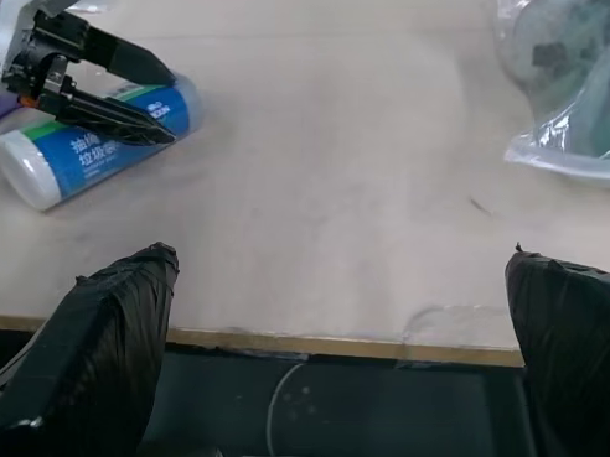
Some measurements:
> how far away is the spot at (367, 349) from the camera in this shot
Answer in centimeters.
Around 24.4 cm.
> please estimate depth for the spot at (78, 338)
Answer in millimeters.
Roughly 62 mm from the viewpoint.
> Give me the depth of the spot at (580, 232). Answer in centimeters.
About 27.6 cm from the camera.
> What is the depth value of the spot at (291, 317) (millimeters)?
Roughly 252 mm.
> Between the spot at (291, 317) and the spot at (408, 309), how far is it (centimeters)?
Best guess: 6.0 cm.
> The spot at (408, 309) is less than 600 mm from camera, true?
yes
